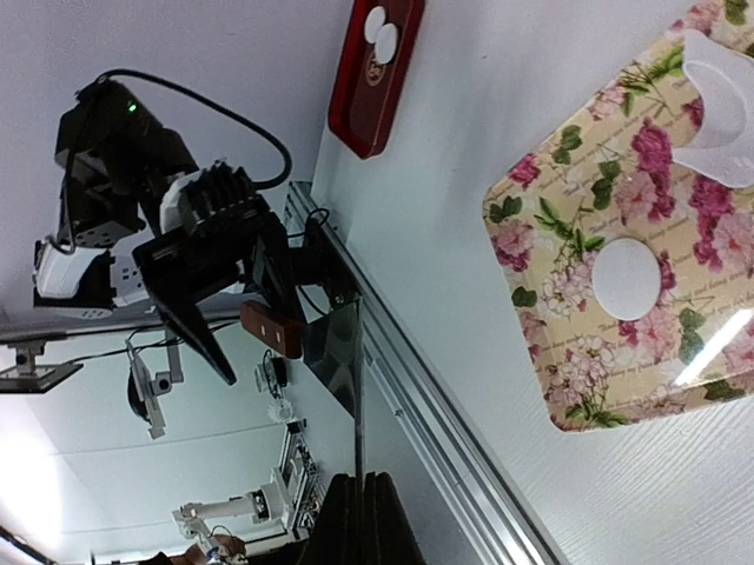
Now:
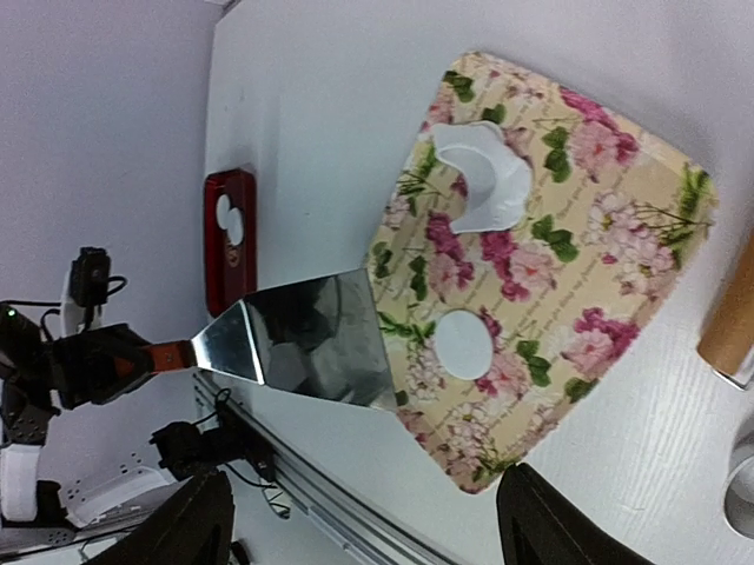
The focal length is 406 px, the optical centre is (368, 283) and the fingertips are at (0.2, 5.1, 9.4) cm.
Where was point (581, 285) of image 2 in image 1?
out of view
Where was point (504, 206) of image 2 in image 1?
[740, 163]
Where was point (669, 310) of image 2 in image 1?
out of view
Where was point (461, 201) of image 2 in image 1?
[689, 128]
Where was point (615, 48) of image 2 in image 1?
out of view
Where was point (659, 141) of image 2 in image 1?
out of view
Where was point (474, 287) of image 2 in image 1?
[665, 227]
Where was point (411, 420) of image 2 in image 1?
[531, 327]
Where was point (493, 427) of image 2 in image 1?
[613, 375]
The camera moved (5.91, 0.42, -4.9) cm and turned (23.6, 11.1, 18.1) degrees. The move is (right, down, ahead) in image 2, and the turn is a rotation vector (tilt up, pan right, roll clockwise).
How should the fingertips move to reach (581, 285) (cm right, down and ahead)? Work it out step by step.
Same point in image 1: out of view, so can't triangulate
Depth by eye ≈ 23.3 cm
Right of the camera ≈ 13.4 cm
Down from the camera ≈ 0.1 cm
From the fingertips = (right, down, depth) - fingertips = (13.4, 0.1, 23.3) - (0.2, 5.1, 9.4) = (13.2, -5.0, 13.9) cm
If I closed now, would that point be between the fingertips? no
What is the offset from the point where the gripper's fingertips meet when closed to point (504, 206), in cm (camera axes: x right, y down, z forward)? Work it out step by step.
Same point in image 1: (740, 163)
Lens distortion: too large to triangulate
Depth by eye ≈ 26.0 cm
Right of the camera ≈ 9.2 cm
Down from the camera ≈ -5.2 cm
From the fingertips = (right, down, depth) - fingertips = (9.2, -5.2, 26.0) - (0.2, 5.1, 9.4) = (9.0, -10.3, 16.6) cm
If I closed now, would that point be between the fingertips? no
